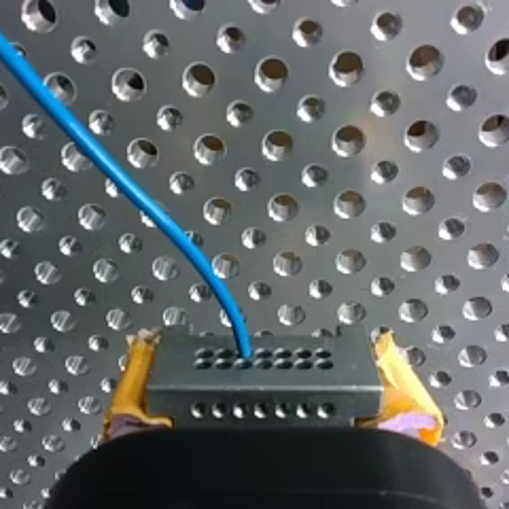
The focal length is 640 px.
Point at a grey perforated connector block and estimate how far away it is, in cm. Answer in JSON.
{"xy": [306, 384], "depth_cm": 11.1}
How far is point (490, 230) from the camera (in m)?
0.194
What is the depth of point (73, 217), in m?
0.202
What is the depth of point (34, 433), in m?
0.258
